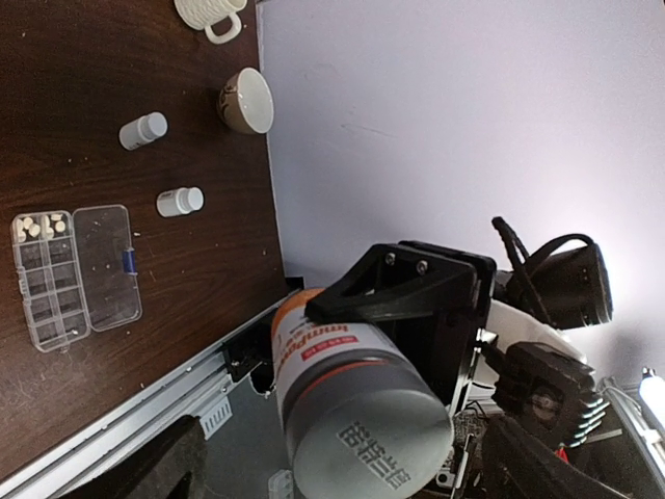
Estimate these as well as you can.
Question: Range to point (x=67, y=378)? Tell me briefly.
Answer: Approximately 0.264 m.

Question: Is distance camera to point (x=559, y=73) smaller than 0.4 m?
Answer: No

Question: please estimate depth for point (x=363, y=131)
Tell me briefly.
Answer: Approximately 0.697 m.

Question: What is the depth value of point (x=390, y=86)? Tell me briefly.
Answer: About 0.662 m from the camera.

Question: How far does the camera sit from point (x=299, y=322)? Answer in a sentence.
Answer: It's 0.142 m away.

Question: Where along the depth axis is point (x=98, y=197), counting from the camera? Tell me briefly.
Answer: Roughly 0.319 m.

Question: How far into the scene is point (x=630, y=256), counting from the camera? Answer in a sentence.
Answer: That's 0.575 m.

